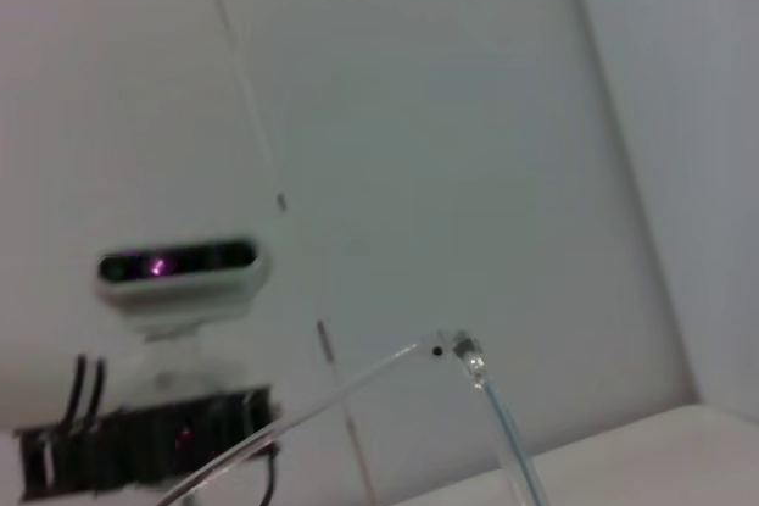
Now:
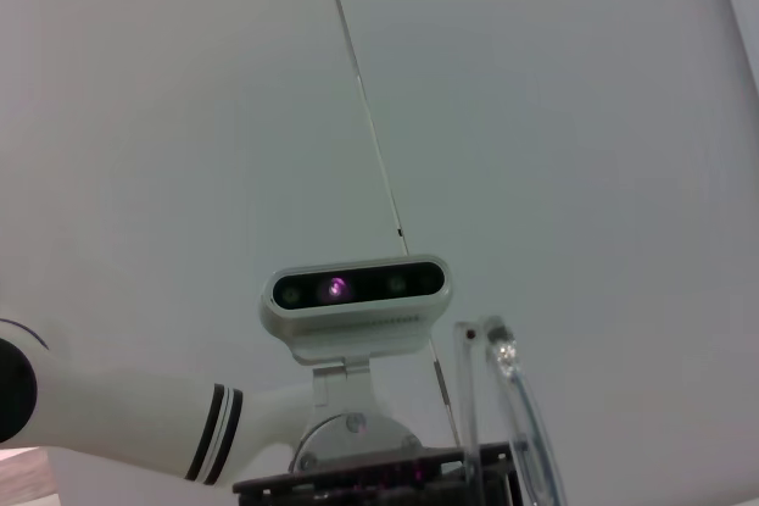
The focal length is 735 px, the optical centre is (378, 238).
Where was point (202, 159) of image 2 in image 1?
[69, 129]
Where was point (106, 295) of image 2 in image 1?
out of view
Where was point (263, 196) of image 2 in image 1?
[135, 167]
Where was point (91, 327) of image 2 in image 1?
out of view
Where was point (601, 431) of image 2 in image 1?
[461, 381]
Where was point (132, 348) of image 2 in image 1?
[1, 321]
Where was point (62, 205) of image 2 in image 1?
out of view
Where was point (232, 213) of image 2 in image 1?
[102, 184]
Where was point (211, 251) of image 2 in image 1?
[81, 223]
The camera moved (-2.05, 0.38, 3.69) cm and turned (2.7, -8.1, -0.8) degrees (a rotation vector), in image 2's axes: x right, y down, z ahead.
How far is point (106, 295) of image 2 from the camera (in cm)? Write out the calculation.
In image 1: out of view, so can't triangulate
Depth by eye: about 71.8 cm
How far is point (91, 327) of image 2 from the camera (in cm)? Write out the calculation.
In image 1: out of view, so can't triangulate
Depth by eye: about 71.7 cm
